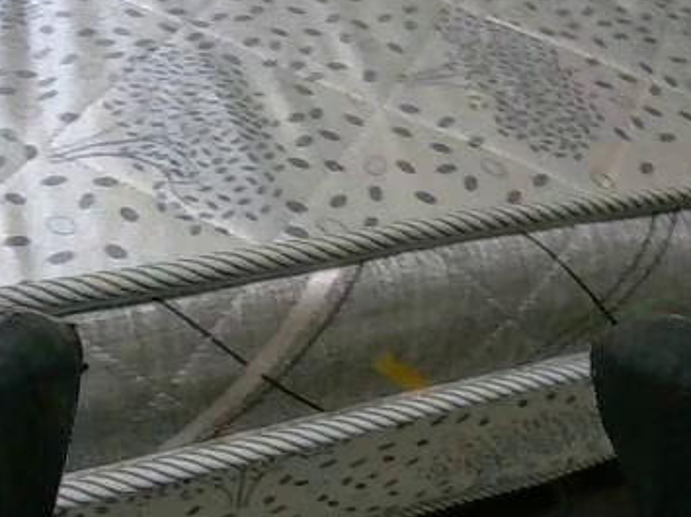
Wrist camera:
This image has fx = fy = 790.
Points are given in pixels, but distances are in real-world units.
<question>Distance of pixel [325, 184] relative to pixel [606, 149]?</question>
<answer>5.3 in</answer>
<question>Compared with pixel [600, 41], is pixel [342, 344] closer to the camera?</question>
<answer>yes</answer>
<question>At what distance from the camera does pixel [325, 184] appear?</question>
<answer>12.4 in</answer>
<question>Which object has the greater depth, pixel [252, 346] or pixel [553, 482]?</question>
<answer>pixel [553, 482]</answer>
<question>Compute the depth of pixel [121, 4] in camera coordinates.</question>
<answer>14.5 in</answer>
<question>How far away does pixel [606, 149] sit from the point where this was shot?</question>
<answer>14.5 in</answer>
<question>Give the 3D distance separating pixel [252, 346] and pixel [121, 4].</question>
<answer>7.4 in</answer>
